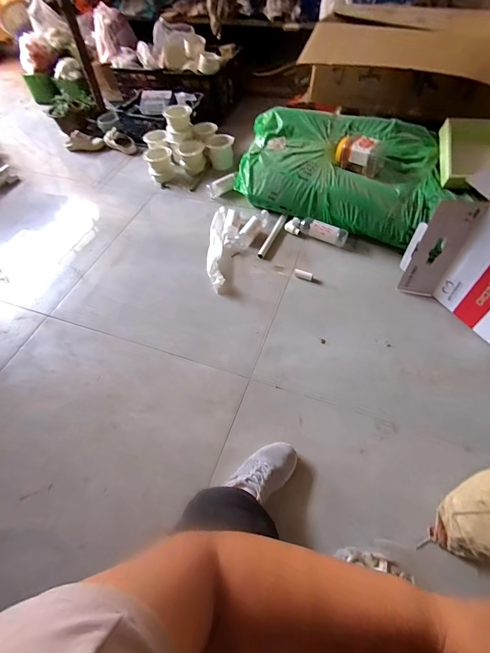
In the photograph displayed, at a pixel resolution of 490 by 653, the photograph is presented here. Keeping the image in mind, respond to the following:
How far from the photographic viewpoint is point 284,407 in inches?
34.36

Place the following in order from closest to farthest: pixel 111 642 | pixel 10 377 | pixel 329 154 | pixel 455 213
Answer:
pixel 111 642 → pixel 455 213 → pixel 10 377 → pixel 329 154

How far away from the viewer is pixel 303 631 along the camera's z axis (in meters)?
0.24

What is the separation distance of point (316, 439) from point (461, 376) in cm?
49.1

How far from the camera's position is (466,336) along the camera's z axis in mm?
987

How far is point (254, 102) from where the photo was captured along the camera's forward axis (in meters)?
2.07

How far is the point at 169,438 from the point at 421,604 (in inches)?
28.16

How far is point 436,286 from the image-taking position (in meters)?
1.03

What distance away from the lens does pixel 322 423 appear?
804 millimetres

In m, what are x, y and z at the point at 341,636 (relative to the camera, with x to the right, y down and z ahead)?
(0.074, 0.240, 0.238)

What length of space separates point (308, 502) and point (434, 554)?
27.6 cm

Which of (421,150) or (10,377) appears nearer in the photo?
(10,377)

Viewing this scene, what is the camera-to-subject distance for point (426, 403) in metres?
0.88

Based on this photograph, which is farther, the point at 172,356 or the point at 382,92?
the point at 382,92

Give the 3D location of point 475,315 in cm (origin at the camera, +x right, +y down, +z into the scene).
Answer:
(72.3, -3.4, 96.4)

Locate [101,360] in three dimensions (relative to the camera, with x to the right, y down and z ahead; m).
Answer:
(-0.479, 0.114, 1.026)

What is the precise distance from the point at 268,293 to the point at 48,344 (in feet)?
2.61

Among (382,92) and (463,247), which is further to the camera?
(382,92)

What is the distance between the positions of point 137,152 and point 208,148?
541mm

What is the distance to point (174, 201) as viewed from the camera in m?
1.59

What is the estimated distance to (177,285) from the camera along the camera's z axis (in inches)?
47.45

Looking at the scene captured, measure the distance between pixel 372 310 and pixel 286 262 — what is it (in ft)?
1.22

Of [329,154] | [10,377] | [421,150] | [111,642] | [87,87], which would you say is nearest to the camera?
[111,642]
